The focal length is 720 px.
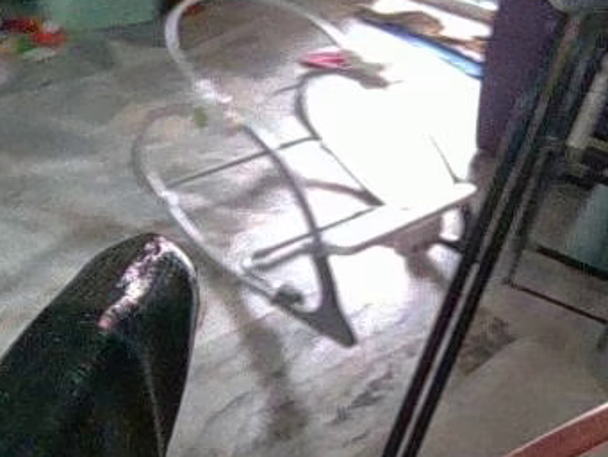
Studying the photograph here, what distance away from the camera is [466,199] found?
4.238 ft

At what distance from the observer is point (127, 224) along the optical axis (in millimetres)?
1389

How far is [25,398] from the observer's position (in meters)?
0.07

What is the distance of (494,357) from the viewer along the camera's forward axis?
1.24 metres

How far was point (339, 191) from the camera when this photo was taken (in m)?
1.57

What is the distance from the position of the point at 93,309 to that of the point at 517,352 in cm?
126.3

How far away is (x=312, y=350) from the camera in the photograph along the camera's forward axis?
3.906 ft

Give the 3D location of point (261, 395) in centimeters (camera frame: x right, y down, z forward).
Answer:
(-6.3, 25.3, 110.2)

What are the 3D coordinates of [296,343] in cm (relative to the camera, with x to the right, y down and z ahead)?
(-1.0, 19.1, 120.0)

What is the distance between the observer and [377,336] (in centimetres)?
123.8

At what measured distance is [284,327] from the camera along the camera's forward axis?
122.3 cm

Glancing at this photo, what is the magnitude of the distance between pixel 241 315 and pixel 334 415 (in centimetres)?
24.7

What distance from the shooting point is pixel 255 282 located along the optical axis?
1268 mm

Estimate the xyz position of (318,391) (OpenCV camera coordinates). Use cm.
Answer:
(2.3, 25.4, 112.3)

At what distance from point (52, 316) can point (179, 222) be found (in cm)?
132.2

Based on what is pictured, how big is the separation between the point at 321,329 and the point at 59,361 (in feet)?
3.59

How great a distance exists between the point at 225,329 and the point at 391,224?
12.71 inches
